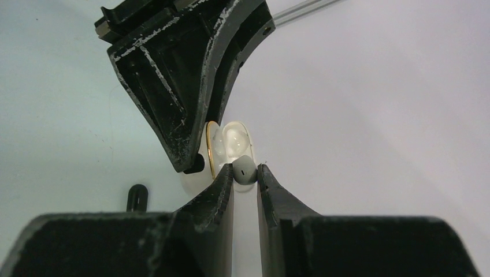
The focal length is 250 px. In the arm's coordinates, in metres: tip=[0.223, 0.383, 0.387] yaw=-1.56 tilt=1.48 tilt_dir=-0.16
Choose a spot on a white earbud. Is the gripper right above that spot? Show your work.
White earbud: at (244, 169)
Where the gripper would land: left of the image
Error right in the image ≈ -0.007 m, ignoring height (the point only appears right of the landing spot because of the viewpoint)
Error up in the image ≈ -0.004 m
Image right, in the arm's axes = (cos(yaw), sin(yaw)) = (cos(-1.56), sin(-1.56)) = (0.011, -1.000)
Image up, in the arm's axes = (-sin(yaw), cos(yaw)) = (1.000, 0.011)
Move = error right · image right + error up · image up = -0.007 · (0.011, -1.000) + (-0.004) · (1.000, 0.011) = (-0.004, 0.007) m
New position = tip + move = (0.223, 0.383) + (-0.004, 0.007) = (0.219, 0.390) m
Distance to move = √((-0.004)² + 0.007²) = 0.008 m
Lined up (within 0.02 m)? 0.008 < 0.02, so yes
